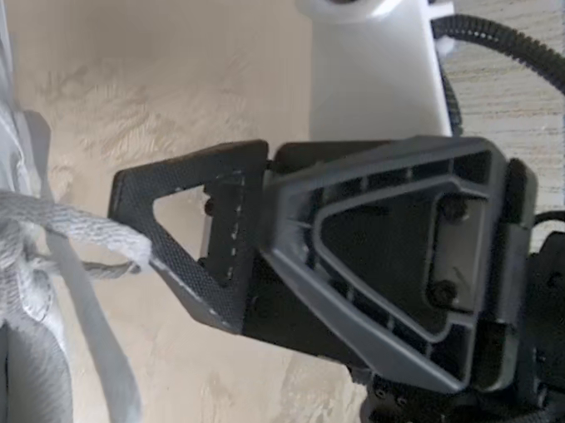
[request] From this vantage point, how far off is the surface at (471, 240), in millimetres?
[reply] about 174 mm
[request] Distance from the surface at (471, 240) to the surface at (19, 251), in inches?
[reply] about 5.0 in
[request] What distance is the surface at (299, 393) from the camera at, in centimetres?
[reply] about 47.5 cm
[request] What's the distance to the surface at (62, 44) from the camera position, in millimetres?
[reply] about 273 mm
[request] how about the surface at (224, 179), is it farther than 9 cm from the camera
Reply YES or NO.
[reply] YES
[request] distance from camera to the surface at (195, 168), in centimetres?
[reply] about 17.7 cm
